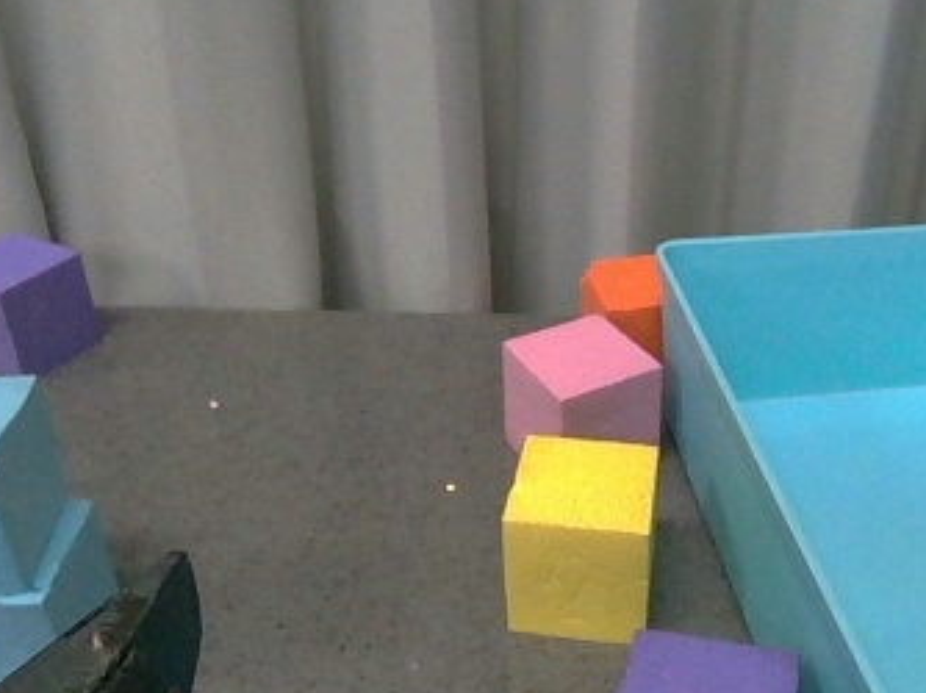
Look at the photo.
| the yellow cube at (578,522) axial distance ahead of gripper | 26.5cm |
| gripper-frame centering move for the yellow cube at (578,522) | right by 0.6cm, down by 21.3cm |
